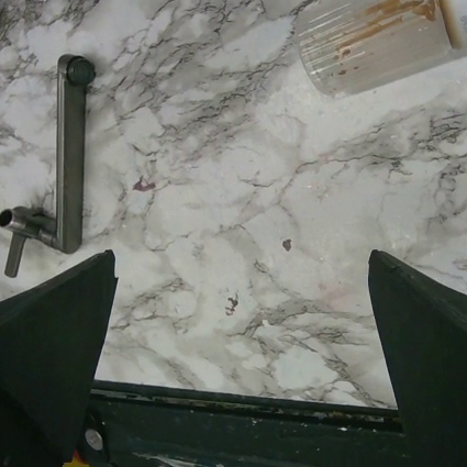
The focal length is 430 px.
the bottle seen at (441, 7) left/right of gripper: right
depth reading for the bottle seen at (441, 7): 20.9 cm
